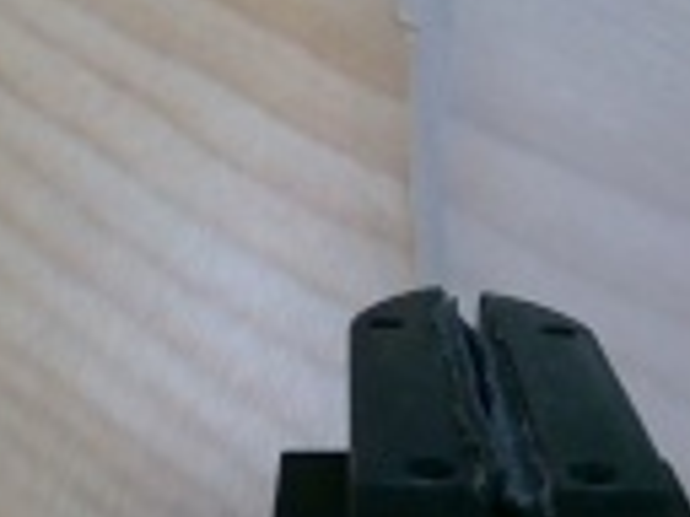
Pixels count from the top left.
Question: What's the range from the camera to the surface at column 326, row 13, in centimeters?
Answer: 16.1 cm

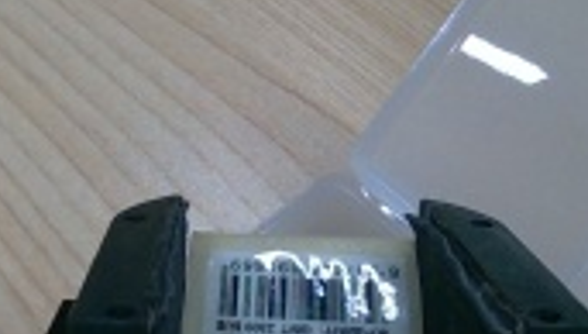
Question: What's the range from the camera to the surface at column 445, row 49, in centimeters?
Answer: 18.8 cm

